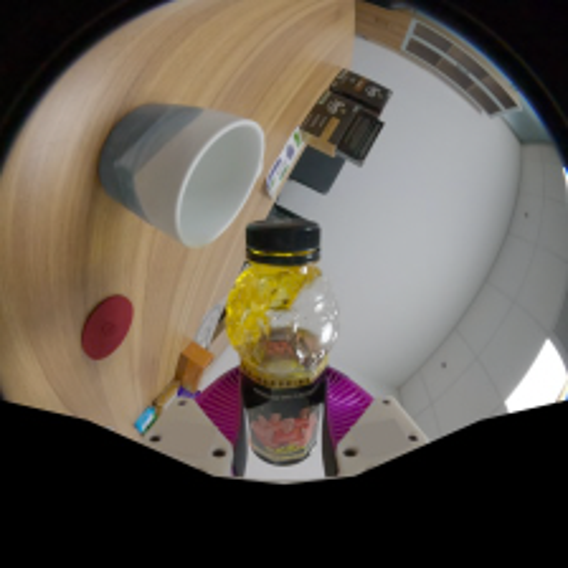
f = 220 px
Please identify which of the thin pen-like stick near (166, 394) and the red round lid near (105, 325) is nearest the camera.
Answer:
The red round lid
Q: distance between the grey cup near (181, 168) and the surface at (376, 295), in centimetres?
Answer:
Roughly 191.9 centimetres
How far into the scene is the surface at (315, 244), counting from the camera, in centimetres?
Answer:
Roughly 9.7 centimetres
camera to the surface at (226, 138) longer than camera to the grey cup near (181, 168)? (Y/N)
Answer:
Y
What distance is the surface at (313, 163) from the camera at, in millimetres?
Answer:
Roughly 1298 millimetres
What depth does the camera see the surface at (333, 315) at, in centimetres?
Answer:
Roughly 10.1 centimetres
